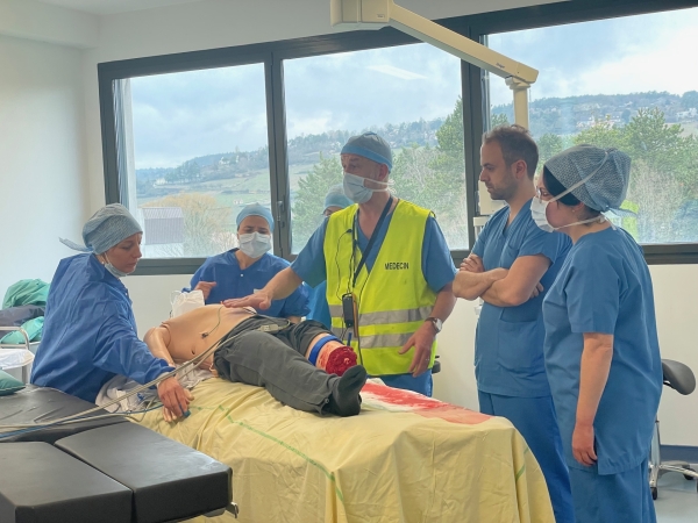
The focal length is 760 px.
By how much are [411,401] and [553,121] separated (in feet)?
8.45

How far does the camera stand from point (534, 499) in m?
1.86

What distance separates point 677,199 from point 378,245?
81.1 inches

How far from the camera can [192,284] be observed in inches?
137

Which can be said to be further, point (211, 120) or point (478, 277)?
point (211, 120)

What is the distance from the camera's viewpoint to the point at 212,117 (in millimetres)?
5195

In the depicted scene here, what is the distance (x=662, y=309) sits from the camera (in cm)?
386

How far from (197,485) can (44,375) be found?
1253 millimetres

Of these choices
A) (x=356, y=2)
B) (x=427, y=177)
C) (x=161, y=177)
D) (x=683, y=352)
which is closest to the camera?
(x=356, y=2)

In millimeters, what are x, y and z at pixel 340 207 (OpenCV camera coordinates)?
(-42, -263, 3719)

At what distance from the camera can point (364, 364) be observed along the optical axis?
2551 mm

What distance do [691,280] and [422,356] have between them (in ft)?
6.44

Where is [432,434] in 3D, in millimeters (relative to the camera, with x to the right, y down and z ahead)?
(194, 404, 1786)

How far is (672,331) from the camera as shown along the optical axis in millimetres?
3842

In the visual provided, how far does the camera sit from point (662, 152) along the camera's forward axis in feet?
12.8

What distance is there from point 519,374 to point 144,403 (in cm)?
117

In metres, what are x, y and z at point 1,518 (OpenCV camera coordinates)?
(-0.64, 0.48, 1.42)

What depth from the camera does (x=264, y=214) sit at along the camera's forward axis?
11.5ft

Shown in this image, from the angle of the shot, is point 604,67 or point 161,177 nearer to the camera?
point 604,67

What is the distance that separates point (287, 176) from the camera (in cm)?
495

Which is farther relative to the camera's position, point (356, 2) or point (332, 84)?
point (332, 84)

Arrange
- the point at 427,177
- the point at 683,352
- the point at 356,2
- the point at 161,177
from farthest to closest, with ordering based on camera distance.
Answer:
the point at 161,177, the point at 427,177, the point at 683,352, the point at 356,2

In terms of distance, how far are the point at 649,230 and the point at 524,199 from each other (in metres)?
1.89
